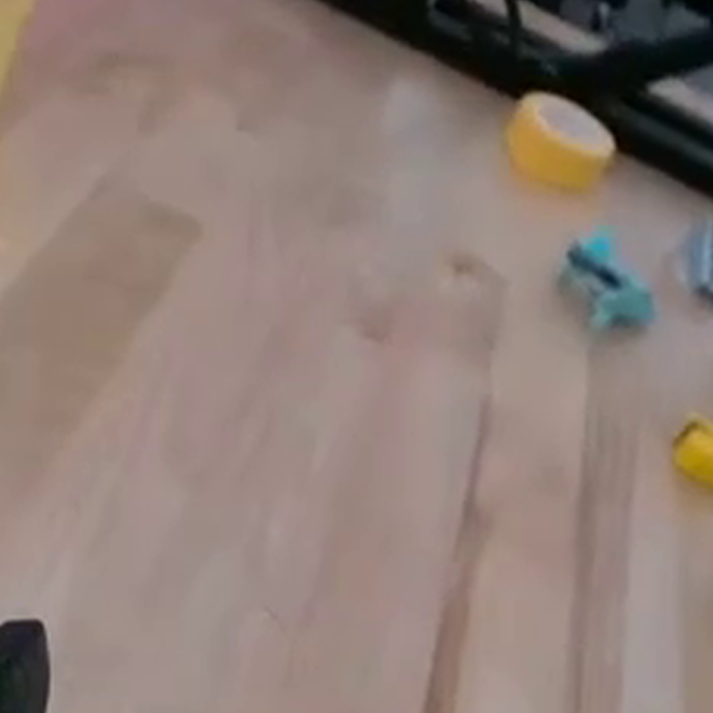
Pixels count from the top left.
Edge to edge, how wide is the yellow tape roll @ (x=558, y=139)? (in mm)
61 millimetres

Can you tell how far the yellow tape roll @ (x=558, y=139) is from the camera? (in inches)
22.5 inches

